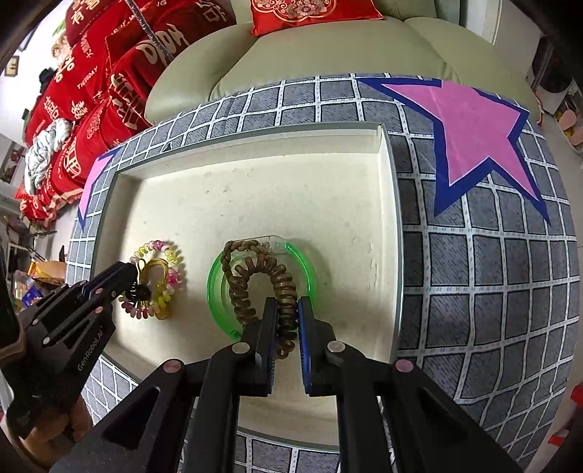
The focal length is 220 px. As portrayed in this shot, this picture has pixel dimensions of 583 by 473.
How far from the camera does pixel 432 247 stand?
131mm

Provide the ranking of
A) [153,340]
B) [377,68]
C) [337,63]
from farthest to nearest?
1. [337,63]
2. [377,68]
3. [153,340]

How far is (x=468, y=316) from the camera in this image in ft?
0.37

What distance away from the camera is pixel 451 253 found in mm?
126

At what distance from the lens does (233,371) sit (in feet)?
0.20

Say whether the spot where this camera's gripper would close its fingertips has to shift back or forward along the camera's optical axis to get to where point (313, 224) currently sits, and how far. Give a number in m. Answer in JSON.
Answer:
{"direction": "forward", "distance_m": 0.027}

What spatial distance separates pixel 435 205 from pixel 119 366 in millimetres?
305

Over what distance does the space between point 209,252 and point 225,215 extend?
3.3 centimetres

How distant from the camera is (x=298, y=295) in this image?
0.15 m

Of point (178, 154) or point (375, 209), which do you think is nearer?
point (375, 209)

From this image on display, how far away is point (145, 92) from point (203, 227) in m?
0.69

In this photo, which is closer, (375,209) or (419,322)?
(419,322)

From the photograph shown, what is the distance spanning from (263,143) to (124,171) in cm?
18.0

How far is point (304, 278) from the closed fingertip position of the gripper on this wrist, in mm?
28

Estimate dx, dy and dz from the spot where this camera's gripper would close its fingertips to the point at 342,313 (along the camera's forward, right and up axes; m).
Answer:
(0.009, 0.036, -0.006)

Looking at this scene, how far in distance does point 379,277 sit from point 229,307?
0.343 feet

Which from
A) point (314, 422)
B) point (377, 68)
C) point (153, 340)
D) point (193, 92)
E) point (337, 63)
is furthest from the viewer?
point (193, 92)

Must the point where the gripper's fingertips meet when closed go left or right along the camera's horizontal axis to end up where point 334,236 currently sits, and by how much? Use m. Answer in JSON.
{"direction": "right", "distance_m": 0.032}

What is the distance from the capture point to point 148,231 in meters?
0.20

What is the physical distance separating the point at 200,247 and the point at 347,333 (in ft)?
0.43

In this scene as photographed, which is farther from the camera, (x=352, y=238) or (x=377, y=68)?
(x=377, y=68)

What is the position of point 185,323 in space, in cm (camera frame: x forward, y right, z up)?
(16.7, -8.4, -6.3)

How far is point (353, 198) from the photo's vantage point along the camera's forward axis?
0.502 feet

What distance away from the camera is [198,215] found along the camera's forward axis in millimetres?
186

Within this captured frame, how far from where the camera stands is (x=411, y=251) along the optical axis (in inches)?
5.33

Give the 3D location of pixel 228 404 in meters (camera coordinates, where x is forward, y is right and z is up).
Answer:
(0.048, -0.015, -0.042)

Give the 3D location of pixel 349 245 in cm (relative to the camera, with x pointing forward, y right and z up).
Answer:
(14.7, 4.3, 0.2)
